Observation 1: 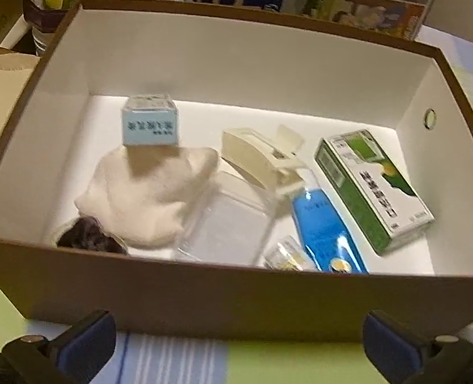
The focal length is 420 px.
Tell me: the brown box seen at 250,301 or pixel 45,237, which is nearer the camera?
The brown box seen at 250,301 is nearer the lens.
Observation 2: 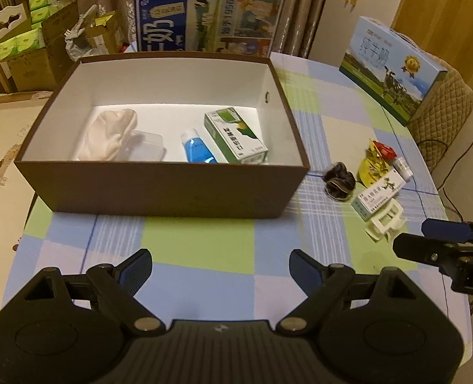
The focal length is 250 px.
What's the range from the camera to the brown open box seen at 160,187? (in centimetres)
Estimated at 26.2 cm.
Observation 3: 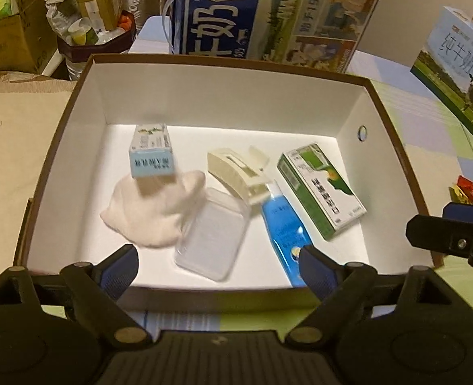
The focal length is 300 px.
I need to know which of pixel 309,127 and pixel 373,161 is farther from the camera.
Pixel 309,127, it's more distant.
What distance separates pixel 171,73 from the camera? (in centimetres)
Around 31.4 cm.
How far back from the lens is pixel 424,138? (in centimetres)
48.3 cm from the camera.
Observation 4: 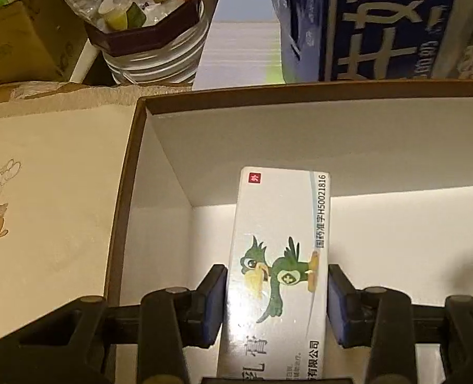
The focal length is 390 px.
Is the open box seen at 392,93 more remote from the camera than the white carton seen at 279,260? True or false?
True
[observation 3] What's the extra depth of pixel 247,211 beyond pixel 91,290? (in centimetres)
26.8 cm, approximately.
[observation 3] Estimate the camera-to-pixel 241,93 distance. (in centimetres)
Pixel 241,93 sits about 34.8 cm away.
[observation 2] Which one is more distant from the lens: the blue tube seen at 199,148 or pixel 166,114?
Pixel 166,114, by depth.
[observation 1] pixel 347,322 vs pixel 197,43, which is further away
Looks like pixel 197,43.
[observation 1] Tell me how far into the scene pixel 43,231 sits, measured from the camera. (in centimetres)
Depth: 30.8 cm.
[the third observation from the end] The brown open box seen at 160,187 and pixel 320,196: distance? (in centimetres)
~24.9 cm
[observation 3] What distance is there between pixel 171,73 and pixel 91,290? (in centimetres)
It's about 29.0 cm.
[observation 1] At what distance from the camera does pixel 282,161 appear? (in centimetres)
Looks like 32.6 cm.
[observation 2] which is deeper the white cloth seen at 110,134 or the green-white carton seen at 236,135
The more distant is the green-white carton.
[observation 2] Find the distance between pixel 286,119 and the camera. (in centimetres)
Close to 31.7 cm.
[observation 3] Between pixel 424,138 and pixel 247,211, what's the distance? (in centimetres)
approx 39.1 cm
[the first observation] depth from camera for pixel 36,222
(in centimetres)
It's about 29.0 cm away.
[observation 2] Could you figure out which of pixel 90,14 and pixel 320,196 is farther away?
Pixel 90,14.
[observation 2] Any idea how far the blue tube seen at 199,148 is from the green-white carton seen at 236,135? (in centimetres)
Around 6.1 cm.
